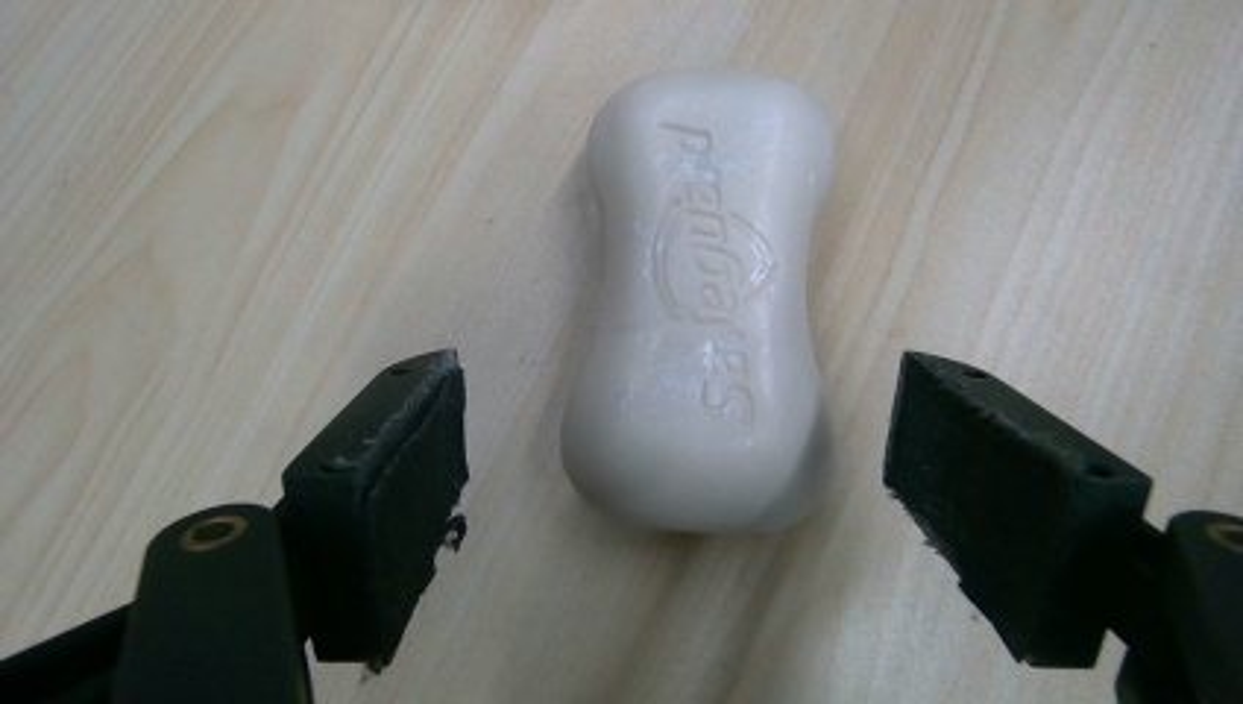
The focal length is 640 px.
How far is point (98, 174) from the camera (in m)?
0.169
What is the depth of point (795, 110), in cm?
12.3
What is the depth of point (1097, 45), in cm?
14.9
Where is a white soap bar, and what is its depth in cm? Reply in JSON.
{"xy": [702, 294], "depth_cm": 11.4}
